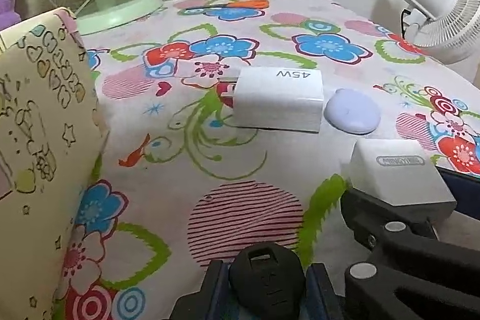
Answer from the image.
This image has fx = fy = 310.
Query: Suppose someone stood far beyond both objects, looking straight back toward the camera. Which would be nearer to them, the key near (266, 277) or the white charger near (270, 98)?
Result: the white charger
Query: If objects were handed over in order from the top of the image to the bottom, which of the white charger or the key near (266, 277) would be handed over last?
Result: the key
